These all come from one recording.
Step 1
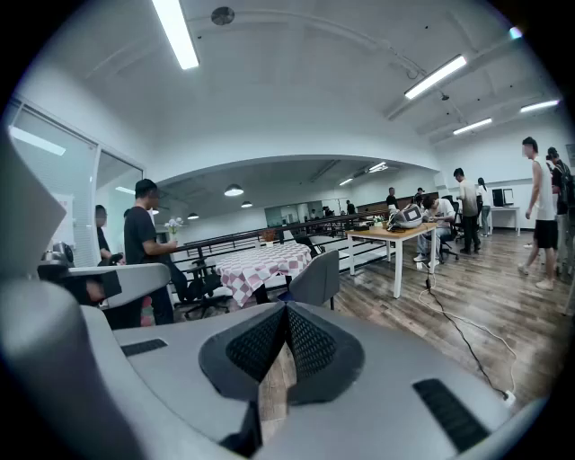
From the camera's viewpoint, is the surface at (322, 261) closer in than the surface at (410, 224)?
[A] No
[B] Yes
B
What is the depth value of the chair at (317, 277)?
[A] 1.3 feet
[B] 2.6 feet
B
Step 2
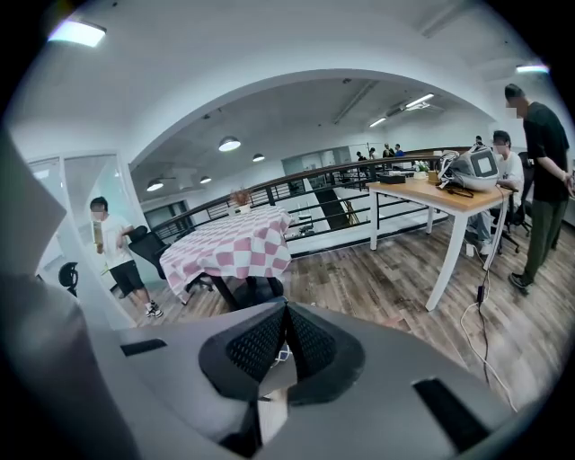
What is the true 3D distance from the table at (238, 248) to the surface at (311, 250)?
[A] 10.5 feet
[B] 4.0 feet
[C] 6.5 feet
B
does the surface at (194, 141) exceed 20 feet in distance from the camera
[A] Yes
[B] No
B
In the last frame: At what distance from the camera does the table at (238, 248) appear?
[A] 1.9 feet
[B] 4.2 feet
A
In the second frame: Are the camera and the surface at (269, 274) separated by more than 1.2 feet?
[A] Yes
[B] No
A
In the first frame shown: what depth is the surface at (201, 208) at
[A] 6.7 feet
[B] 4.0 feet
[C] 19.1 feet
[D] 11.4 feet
C
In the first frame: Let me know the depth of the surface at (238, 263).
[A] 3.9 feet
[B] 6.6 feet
A
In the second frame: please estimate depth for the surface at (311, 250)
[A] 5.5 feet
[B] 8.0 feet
A
